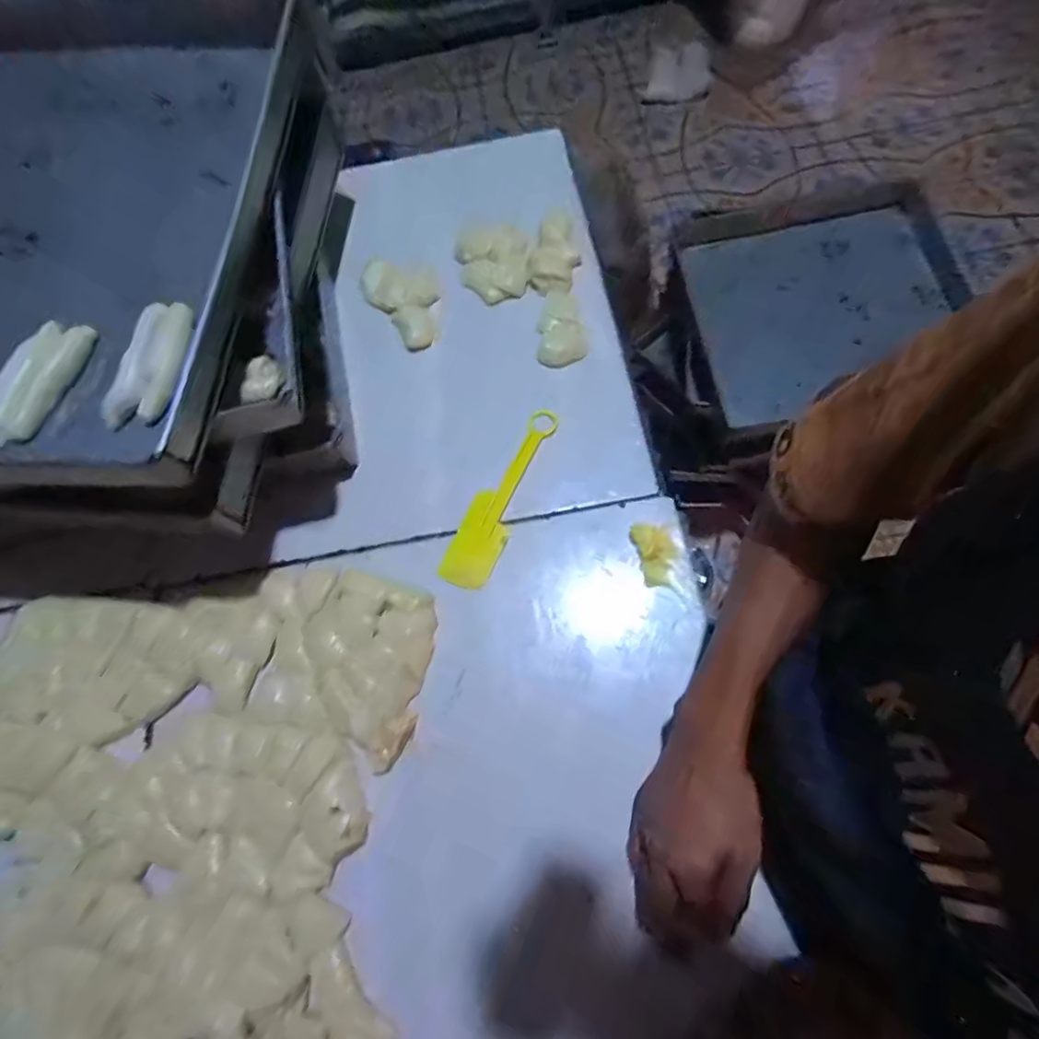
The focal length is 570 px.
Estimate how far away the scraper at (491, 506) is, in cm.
54.1
